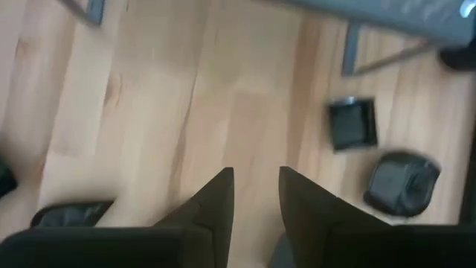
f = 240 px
Query: Would the rounded plate near (402, 183) get closer to the centre if the camera's view shifted left?
Result: No.
Query: Sorting detections by x descending, would the rounded plate near (402, 183) come before or after an object sitting exactly at the image centre?
Result: Before.
